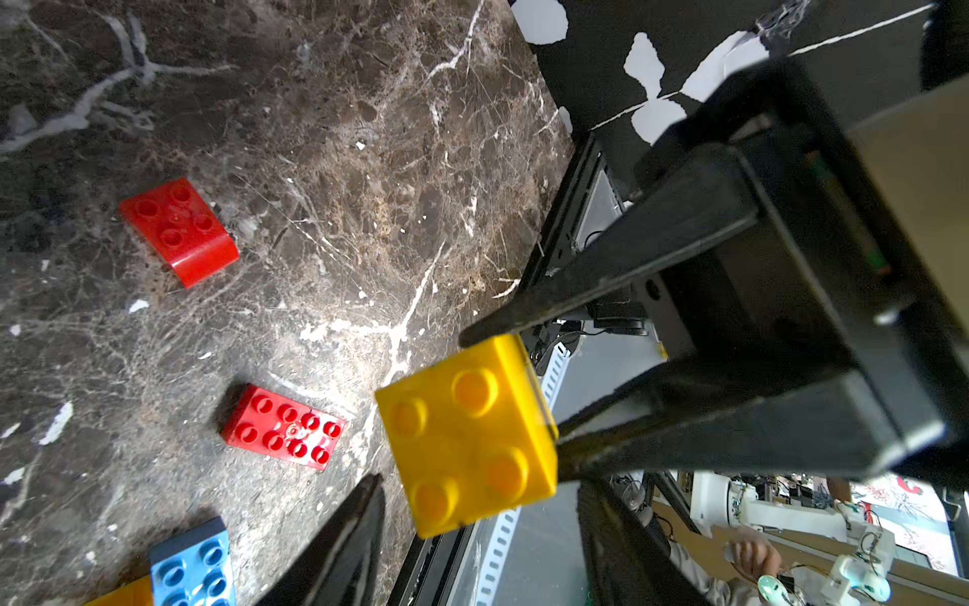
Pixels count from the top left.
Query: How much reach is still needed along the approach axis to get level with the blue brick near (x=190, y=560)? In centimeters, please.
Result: 3.7 centimeters.
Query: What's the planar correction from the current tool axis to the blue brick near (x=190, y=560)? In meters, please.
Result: Shift 0.150 meters to the left and 0.109 meters down.
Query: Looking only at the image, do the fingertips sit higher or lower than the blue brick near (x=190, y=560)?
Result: The fingertips are higher in the image.
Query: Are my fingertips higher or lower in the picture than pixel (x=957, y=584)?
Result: In the picture, the fingertips appear higher than pixel (x=957, y=584).
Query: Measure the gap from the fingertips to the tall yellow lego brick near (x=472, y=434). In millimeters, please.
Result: Something like 36 millimeters.
